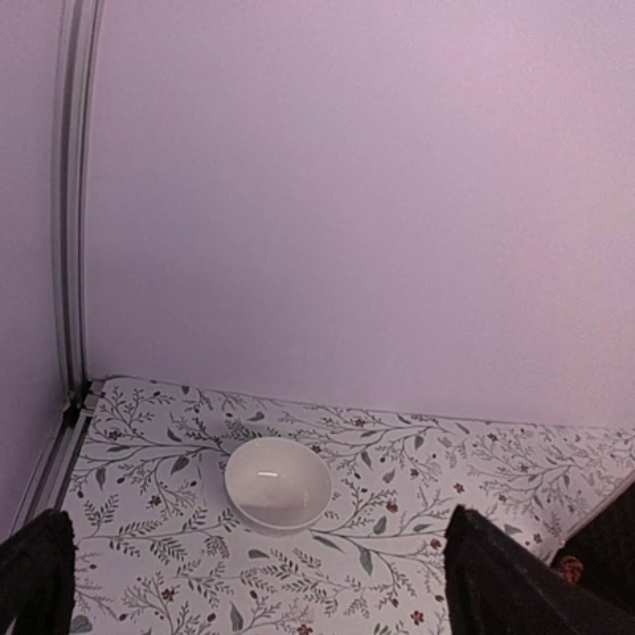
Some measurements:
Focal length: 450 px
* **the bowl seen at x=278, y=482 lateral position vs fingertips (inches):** right by 0.9
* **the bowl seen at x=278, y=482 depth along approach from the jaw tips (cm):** 29.4
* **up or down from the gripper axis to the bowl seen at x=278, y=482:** down
